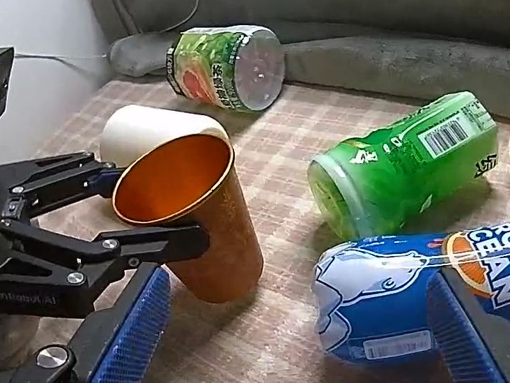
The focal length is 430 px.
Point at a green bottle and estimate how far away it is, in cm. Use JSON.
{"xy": [367, 183], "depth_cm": 24.0}
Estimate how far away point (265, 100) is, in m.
0.42
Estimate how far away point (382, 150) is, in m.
0.25
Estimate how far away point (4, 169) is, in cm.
22.9
